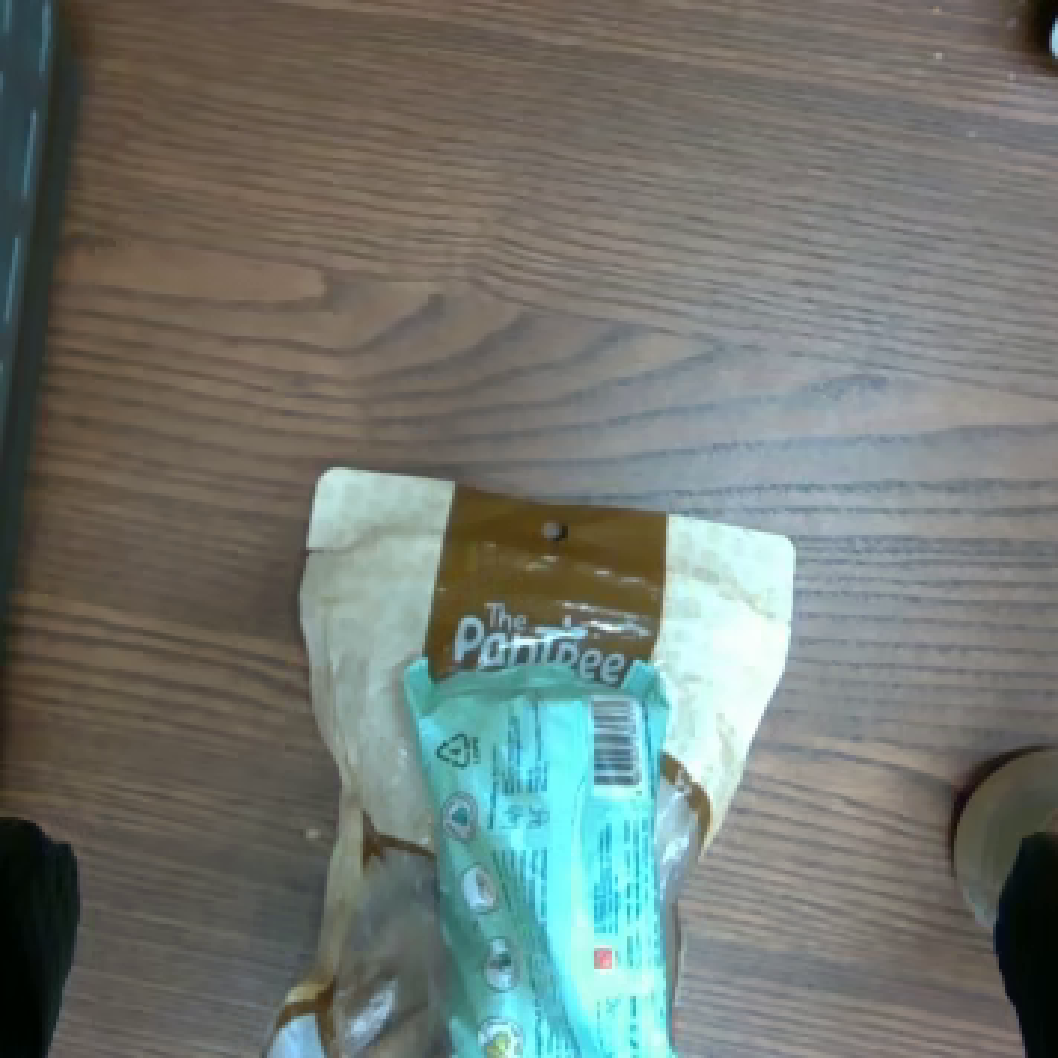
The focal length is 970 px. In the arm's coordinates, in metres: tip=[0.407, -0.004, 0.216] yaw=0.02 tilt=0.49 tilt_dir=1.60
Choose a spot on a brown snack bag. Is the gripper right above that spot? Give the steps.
Brown snack bag: at (474, 581)
Going straight down, the gripper lands at: (525, 679)
Error right in the picture ~ -0.016 m
Error up in the picture ~ 0.028 m
Picture right, in the arm's axes = (cos(yaw), sin(yaw)) = (cos(0.02), sin(0.02)) = (1.000, 0.020)
Picture up, in the arm's axes = (-sin(yaw), cos(yaw)) = (-0.020, 1.000)
Move = error right * picture right + error up * picture up = -0.016 * (1.000, 0.020) + 0.028 * (-0.020, 1.000) = (-0.017, 0.028) m
New position = tip + move = (0.407, -0.004) + (-0.017, 0.028) = (0.390, 0.024) m
Length of the move = sqrt((-0.017)**2 + 0.028**2) = 0.033 m
Lined up (within 0.02 m)? 0.033 >= 0.02, so no
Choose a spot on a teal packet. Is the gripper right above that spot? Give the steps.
Teal packet: at (539, 741)
Going straight down, the gripper lands at: (525, 679)
Error right in the picture ~ 0.004 m
Error up in the picture ~ -0.015 m
Picture right, in the arm's axes = (cos(yaw), sin(yaw)) = (cos(0.02), sin(0.02)) = (1.000, 0.020)
Picture up, in the arm's axes = (-sin(yaw), cos(yaw)) = (-0.020, 1.000)
Move = error right * picture right + error up * picture up = 0.004 * (1.000, 0.020) + (-0.015) * (-0.020, 1.000) = (0.004, -0.015) m
New position = tip + move = (0.407, -0.004) + (0.004, -0.015) = (0.411, -0.019) m
Length of the move = sqrt(0.004**2 + (-0.015)**2) = 0.016 m
Lined up (within 0.02 m)? 0.016 < 0.02, so yes
